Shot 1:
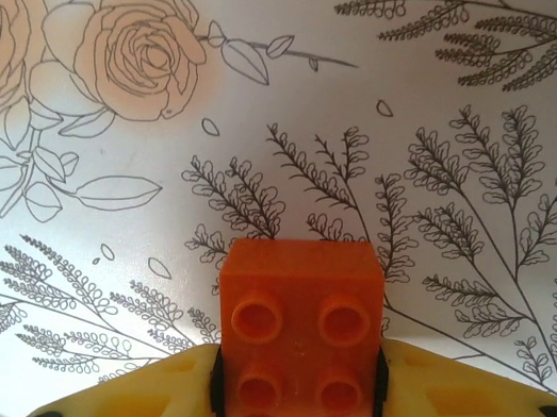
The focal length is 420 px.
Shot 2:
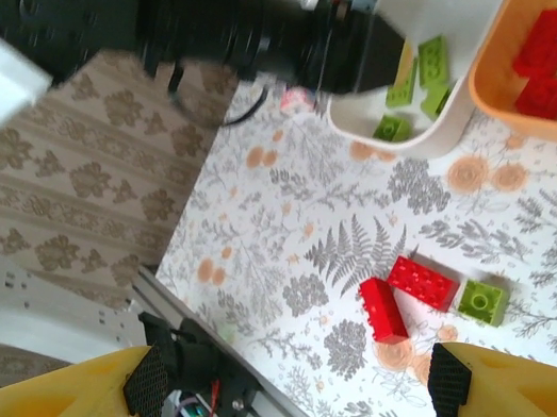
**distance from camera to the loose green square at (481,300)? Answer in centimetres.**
35.8 centimeters or so.

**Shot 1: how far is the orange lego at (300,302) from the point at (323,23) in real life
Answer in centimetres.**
It comes to 5.6 centimeters.

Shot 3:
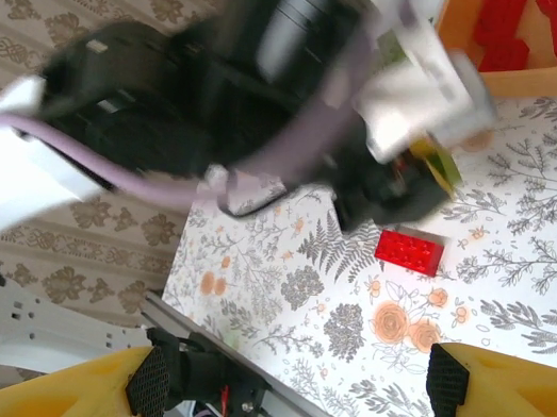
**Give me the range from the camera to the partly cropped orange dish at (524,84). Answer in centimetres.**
Looks like 33.9 centimeters.

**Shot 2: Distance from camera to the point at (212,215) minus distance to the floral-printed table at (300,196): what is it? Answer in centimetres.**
Roughly 13.9 centimeters farther from the camera.

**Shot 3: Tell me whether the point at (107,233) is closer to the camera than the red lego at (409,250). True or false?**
false

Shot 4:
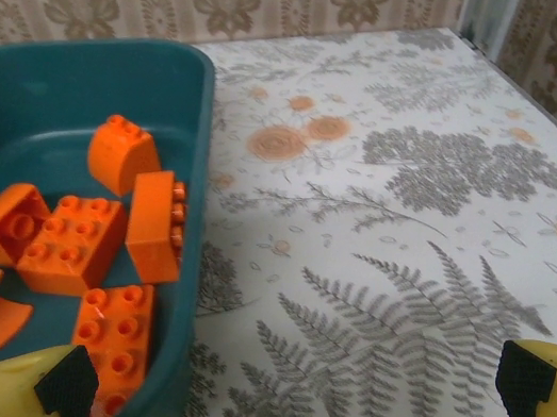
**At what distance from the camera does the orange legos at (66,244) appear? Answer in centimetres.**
The orange legos at (66,244) sits about 20.0 centimeters away.

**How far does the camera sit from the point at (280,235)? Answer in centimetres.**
It's 23.2 centimeters away.

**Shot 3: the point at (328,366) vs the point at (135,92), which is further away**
I'd go with the point at (328,366).

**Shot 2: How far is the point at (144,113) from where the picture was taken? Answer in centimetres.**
Roughly 77.2 centimeters from the viewpoint.

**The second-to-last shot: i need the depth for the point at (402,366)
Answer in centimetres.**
Estimated at 39.3 centimeters.

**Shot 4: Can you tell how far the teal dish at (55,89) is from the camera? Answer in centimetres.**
27.2 centimeters or so.

